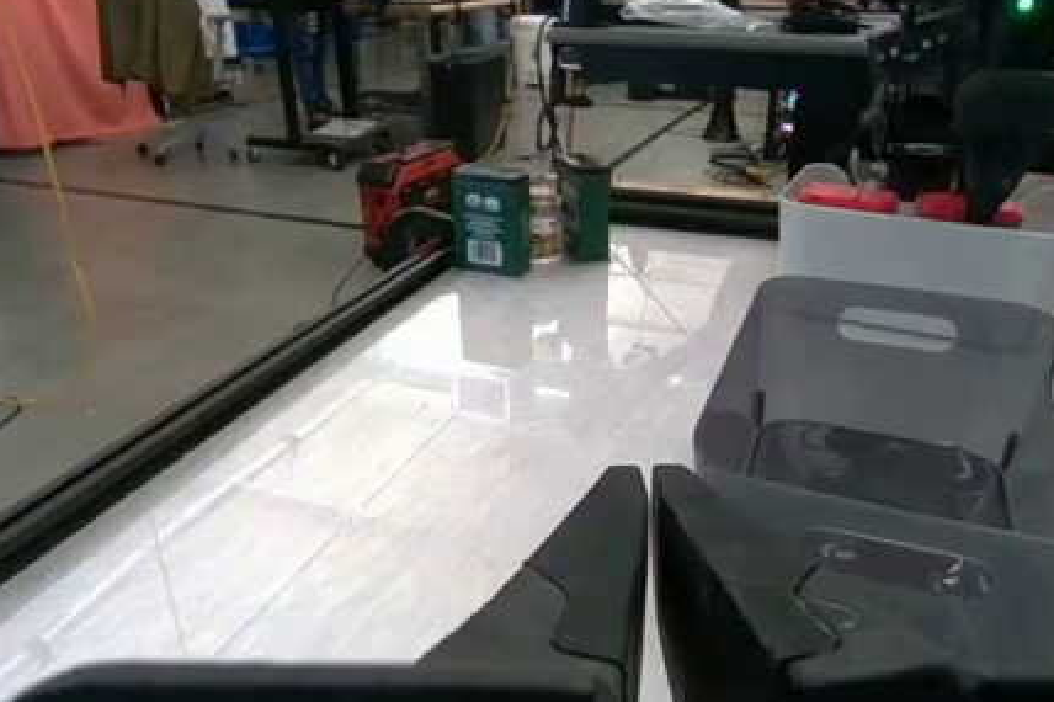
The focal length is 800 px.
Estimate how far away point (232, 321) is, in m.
2.414
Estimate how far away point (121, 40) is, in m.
3.315
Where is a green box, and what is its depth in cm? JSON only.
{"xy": [488, 188], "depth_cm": 61.6}
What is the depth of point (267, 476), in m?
0.399
